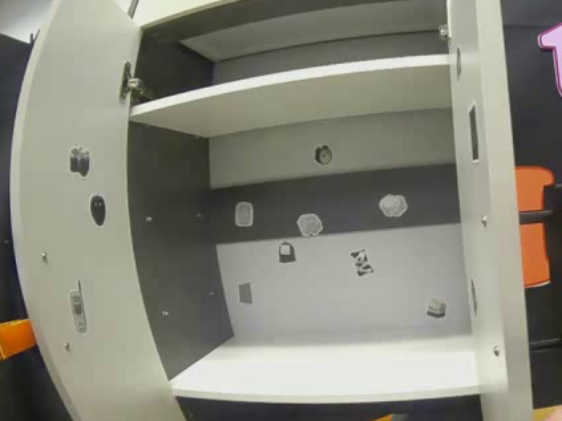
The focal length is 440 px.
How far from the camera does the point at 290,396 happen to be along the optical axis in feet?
1.749

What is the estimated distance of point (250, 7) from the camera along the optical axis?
1.899 ft

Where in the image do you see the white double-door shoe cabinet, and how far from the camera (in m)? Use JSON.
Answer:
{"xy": [312, 100], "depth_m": 0.648}

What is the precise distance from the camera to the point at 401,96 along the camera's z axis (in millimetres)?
645

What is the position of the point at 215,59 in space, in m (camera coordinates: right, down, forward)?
(-0.167, -0.339, 0.838)

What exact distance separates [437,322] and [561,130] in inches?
23.10

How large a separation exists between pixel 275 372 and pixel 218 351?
183 millimetres

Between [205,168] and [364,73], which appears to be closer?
[364,73]

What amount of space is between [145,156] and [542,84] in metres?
0.871

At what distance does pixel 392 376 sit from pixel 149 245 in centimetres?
42.8

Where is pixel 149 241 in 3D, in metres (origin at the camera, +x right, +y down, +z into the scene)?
(-0.216, 0.048, 0.655)

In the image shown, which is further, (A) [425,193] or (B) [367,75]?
(A) [425,193]

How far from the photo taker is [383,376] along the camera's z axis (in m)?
0.555

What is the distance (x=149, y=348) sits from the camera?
0.571 m

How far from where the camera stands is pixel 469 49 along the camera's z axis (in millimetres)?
253

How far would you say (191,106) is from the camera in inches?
24.06

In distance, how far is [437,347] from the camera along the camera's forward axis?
640 mm
